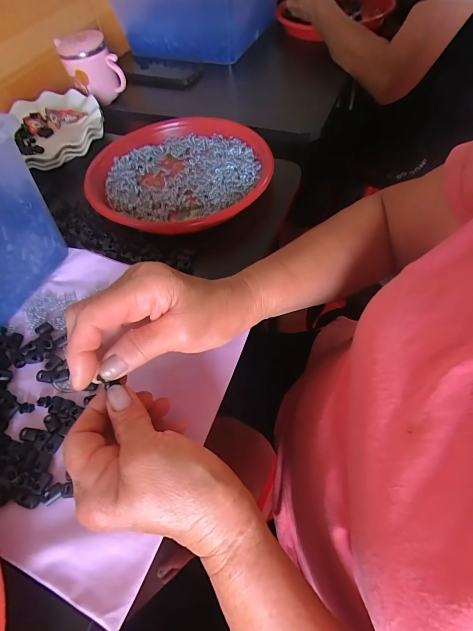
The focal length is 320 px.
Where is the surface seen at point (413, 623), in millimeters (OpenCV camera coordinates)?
(81, 141, 146)

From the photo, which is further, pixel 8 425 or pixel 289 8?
pixel 289 8

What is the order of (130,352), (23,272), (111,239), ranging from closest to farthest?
(130,352)
(23,272)
(111,239)

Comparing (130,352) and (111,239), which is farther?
(111,239)

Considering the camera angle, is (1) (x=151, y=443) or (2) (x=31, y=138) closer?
(1) (x=151, y=443)

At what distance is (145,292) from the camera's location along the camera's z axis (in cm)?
19.8

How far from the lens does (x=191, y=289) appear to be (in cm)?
20.8

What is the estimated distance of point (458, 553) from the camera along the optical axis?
0.143 m

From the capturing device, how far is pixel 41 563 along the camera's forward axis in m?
0.218

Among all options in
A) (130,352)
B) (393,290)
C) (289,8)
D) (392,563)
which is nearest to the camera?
(392,563)

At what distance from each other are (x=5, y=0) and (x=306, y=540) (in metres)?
0.773

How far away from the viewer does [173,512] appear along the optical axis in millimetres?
175

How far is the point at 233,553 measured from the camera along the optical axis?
0.178 metres

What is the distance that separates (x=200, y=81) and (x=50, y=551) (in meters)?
0.735

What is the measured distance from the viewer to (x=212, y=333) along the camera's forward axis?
0.729 feet

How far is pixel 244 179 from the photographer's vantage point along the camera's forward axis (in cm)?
41.3

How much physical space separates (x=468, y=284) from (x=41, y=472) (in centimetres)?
33.0

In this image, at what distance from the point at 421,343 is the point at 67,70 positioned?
659mm

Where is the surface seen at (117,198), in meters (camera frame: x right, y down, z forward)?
(-0.153, -0.151, 0.409)

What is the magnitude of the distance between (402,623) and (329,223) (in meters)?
0.297

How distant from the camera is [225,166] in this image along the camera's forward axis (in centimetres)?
42.2

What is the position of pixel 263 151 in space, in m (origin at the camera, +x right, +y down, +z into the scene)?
(0.036, -0.217, 0.423)

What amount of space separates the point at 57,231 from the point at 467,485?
16.12 inches
